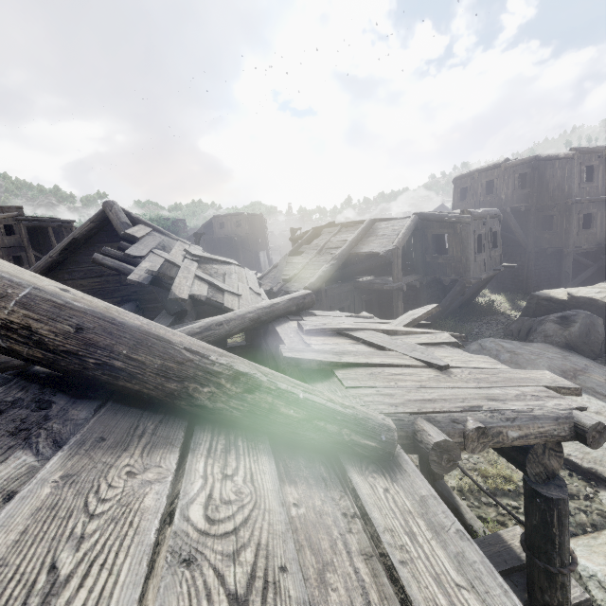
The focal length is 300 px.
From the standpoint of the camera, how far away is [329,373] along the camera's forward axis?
3.61 meters

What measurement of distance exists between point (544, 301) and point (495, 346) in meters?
5.15

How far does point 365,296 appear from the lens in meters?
16.1

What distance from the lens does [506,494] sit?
5723 mm

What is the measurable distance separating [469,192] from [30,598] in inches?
1041

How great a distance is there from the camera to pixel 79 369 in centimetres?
152

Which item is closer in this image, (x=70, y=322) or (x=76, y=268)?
(x=70, y=322)

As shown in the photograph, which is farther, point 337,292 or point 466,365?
point 337,292

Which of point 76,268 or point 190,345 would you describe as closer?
point 190,345

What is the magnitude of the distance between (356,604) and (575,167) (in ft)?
80.0

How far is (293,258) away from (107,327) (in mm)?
16245

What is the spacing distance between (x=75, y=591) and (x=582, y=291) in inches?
655

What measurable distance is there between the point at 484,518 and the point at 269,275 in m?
13.9

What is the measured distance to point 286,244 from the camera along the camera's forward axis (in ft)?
226

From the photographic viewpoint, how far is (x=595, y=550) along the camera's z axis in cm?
461

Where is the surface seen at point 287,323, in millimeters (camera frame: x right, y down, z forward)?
(-304, 396, 5891)

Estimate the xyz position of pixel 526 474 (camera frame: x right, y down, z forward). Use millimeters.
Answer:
(2476, 1900, 3350)

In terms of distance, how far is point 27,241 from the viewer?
28781 mm

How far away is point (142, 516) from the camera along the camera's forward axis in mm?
983

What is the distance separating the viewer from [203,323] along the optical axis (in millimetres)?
5039

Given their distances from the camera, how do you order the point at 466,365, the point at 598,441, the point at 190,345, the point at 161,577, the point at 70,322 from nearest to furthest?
the point at 161,577 → the point at 70,322 → the point at 190,345 → the point at 598,441 → the point at 466,365

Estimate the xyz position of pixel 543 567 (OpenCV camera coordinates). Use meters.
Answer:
(2.70, 2.97, 3.40)

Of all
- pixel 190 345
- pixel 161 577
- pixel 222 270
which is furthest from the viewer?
pixel 222 270
